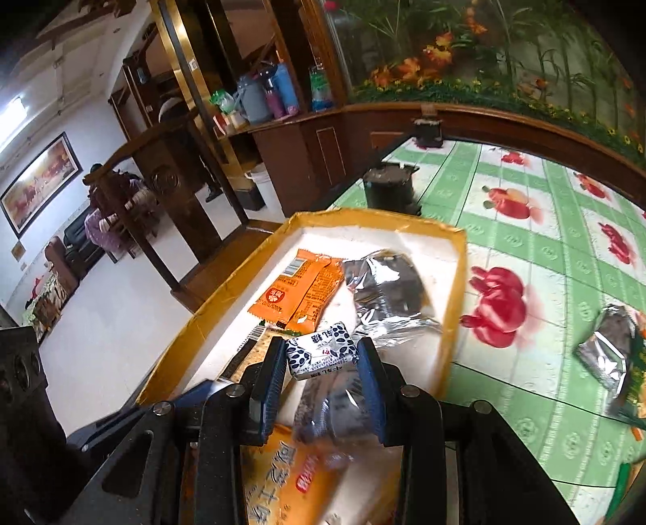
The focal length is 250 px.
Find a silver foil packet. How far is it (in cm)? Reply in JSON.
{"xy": [393, 305], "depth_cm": 17.7}
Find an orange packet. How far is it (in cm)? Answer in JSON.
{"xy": [277, 305], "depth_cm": 22.3}
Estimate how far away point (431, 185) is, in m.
0.33
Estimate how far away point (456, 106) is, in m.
0.79
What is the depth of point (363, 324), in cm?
17.9
